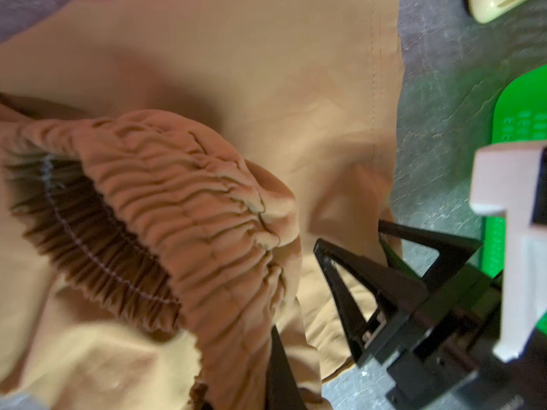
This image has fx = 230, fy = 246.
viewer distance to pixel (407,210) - 25 cm
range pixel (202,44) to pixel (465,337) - 20 cm
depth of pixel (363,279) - 15 cm
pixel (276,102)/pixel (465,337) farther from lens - pixel (276,102)
